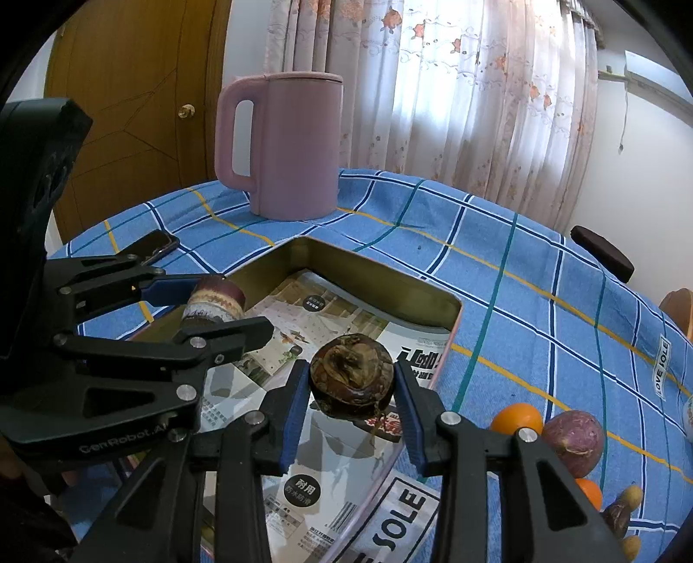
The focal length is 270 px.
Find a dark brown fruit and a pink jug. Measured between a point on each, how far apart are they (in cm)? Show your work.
Dark brown fruit: pixel (352, 374), depth ≈ 10.4 cm
Pink jug: pixel (297, 108), depth ≈ 26.7 cm
Difference across the image ≈ 27.7 cm
Depth difference = 26.7 - 10.4 = 16.3 cm
Total distance = √(difference across the image² + depth difference²) = √(27.7² + 16.3²) = 32.1 cm
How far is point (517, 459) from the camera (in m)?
0.06
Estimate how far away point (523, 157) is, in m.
1.17
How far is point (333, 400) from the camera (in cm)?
10.2
